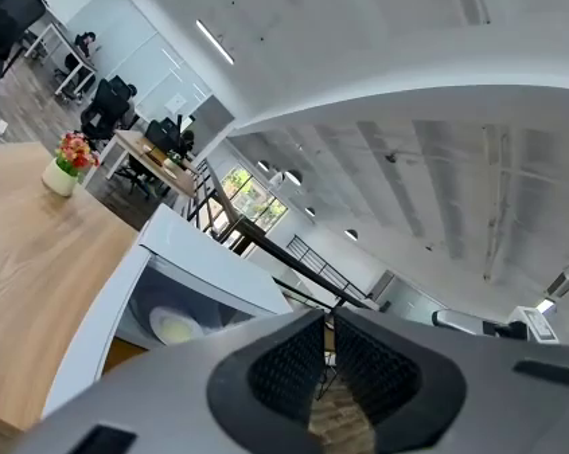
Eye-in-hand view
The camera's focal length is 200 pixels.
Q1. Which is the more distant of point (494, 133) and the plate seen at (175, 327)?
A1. Point (494, 133).

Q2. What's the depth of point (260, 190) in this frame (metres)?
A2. 6.395 m.

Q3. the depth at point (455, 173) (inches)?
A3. 92.8 in.

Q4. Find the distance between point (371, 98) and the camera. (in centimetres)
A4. 105.5 cm.

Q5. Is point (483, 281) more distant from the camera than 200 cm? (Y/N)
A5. Y.

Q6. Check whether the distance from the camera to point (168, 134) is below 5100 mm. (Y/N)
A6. Y.

